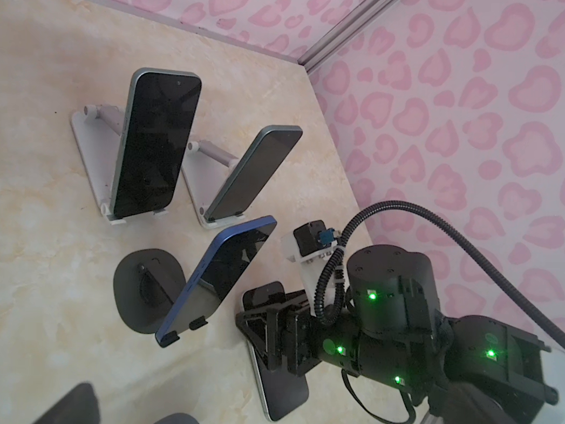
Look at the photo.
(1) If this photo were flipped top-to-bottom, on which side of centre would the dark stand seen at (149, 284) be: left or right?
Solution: Left
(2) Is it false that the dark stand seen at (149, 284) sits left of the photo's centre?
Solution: No
